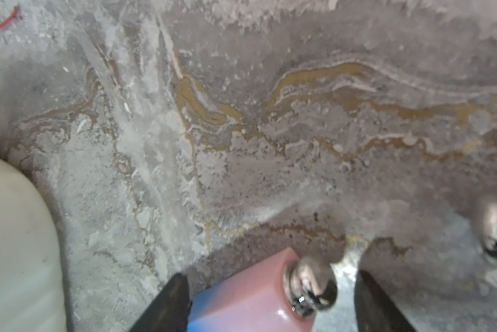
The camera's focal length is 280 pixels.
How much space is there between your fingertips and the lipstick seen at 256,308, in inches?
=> It measures 0.3 inches.
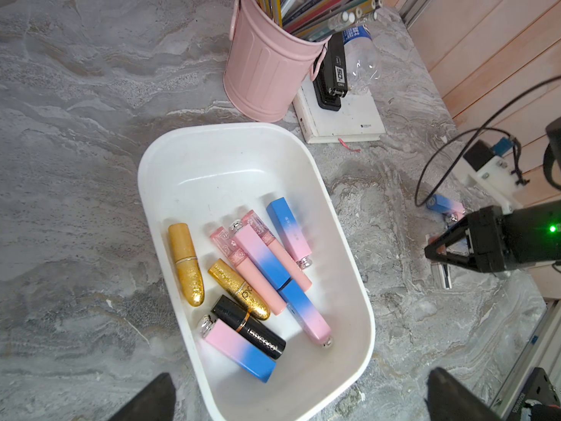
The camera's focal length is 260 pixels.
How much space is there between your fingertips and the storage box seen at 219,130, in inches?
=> It measures 8.3 inches.
